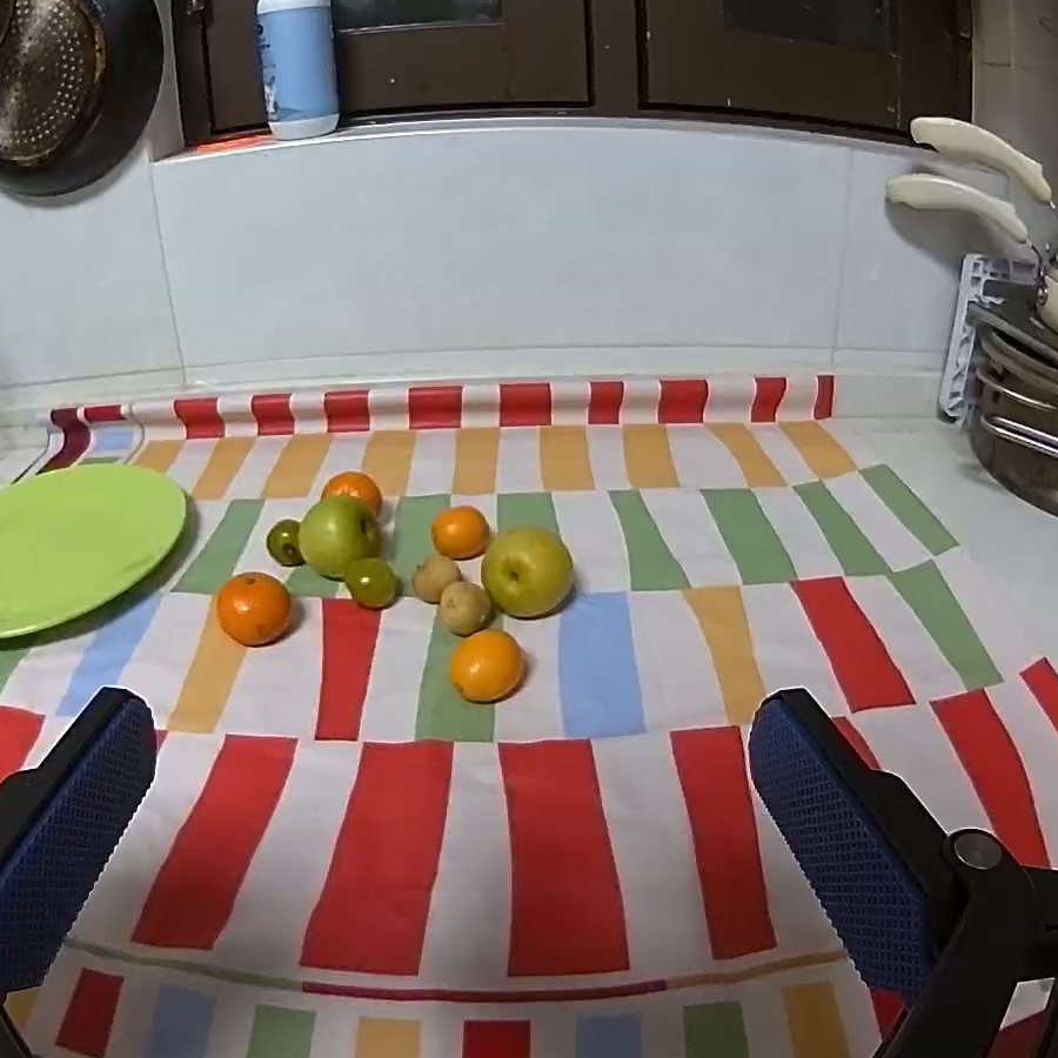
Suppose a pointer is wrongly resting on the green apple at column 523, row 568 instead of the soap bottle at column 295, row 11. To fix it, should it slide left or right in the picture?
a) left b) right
a)
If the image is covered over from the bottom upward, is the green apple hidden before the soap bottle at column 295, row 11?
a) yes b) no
a)
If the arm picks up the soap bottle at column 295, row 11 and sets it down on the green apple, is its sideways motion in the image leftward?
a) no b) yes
a)
